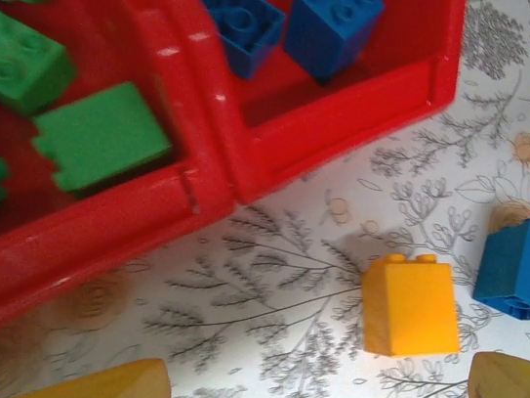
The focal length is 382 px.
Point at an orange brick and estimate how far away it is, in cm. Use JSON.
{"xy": [409, 305], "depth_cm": 15.9}
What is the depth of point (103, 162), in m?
0.142
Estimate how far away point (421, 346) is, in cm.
15.6
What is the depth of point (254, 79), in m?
0.197
